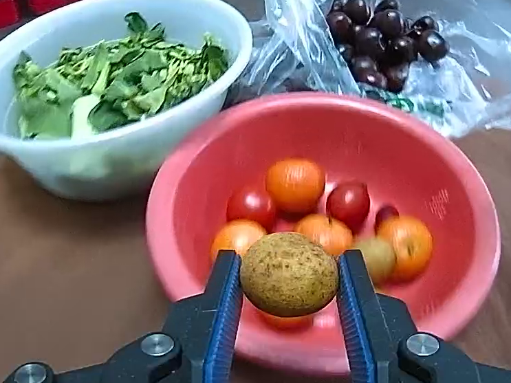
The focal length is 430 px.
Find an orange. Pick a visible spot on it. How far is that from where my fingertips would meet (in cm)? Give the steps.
Where the fingertips would meet: at (288, 265), depth: about 13.1 cm
Orange: at (410, 238), depth: about 24.3 cm
Ahead = object depth - fingertip depth = 24.3 - 13.1 = 11.2 cm
Right of the fingertips: about 7.2 cm
Down from the fingertips: about 1.5 cm
Total distance = sqrt(ahead^2 + right^2 + down^2) = sqrt(11.2^2 + 7.2^2 + 1.5^2) = 13.4 cm
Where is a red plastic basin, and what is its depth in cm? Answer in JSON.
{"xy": [410, 166], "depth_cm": 28.2}
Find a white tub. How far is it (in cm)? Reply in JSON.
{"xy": [104, 166], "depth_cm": 25.0}
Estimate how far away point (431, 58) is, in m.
0.375
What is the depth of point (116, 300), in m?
0.236
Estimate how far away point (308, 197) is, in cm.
26.9
